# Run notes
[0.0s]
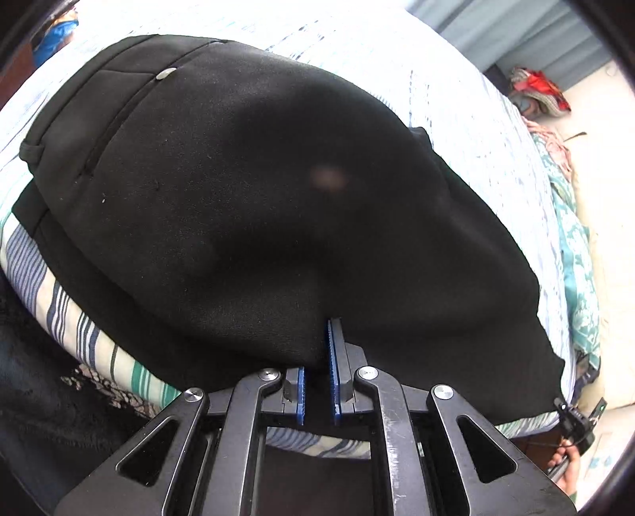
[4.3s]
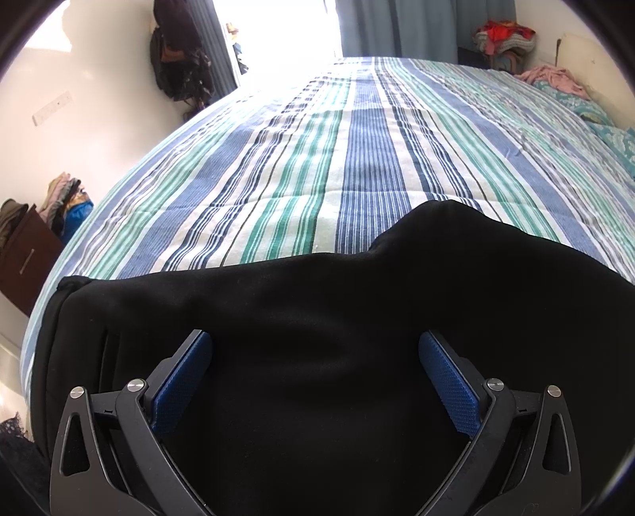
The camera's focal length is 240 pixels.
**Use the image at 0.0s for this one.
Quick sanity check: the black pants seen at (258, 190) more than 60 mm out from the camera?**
Yep

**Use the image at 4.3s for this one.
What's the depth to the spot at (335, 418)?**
80 mm

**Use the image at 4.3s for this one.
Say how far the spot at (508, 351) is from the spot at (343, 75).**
848 mm

